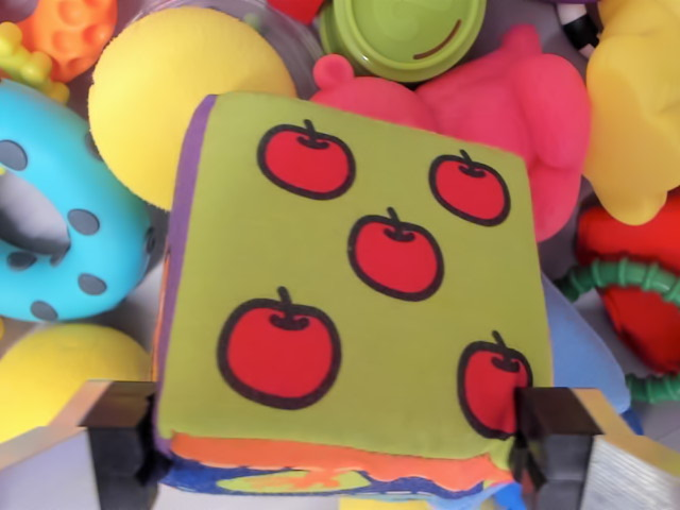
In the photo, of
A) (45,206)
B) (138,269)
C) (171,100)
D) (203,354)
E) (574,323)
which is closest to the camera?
(203,354)

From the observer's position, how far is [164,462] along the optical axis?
0.315 feet

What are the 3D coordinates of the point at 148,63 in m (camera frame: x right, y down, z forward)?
(-0.052, -0.051, 0.141)

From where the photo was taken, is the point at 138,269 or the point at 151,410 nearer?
the point at 151,410

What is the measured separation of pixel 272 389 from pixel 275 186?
0.124ft

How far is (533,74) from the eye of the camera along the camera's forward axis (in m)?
0.16

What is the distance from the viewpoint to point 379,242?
10.5cm

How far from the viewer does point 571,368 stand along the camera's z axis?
0.517 feet

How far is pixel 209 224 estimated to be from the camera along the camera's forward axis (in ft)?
0.32

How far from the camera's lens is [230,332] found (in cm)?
9.0

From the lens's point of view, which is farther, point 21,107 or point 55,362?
point 55,362

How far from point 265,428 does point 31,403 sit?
139 millimetres

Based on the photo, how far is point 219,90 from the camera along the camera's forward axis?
5.70 inches

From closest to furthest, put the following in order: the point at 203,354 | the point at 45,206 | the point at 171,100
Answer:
the point at 203,354
the point at 171,100
the point at 45,206

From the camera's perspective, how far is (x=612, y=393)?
0.16m

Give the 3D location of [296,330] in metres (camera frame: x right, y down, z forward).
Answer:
(-0.009, 0.013, 0.094)

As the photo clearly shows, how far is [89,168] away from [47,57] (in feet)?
0.14

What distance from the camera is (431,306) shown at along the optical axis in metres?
0.10

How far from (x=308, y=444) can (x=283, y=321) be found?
0.02 m

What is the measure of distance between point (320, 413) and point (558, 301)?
107 mm

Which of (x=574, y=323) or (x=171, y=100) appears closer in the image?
(x=171, y=100)

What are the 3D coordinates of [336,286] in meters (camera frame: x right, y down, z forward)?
(-0.002, 0.005, 0.099)

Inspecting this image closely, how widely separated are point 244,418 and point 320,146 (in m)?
0.05
